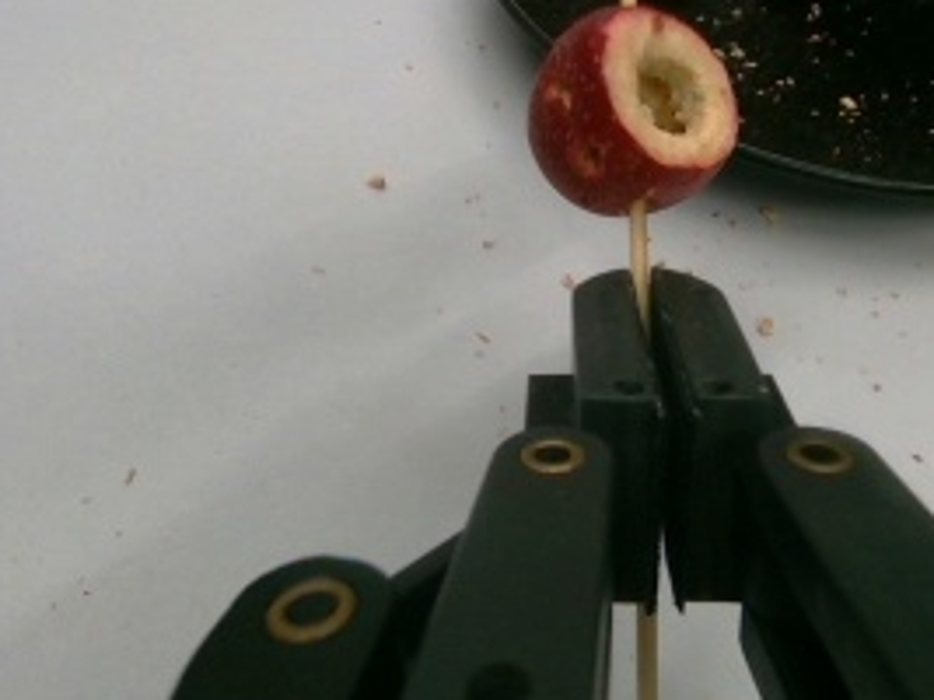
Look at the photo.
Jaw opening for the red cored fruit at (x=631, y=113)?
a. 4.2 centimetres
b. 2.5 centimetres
b.
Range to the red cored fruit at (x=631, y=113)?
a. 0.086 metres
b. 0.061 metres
a.
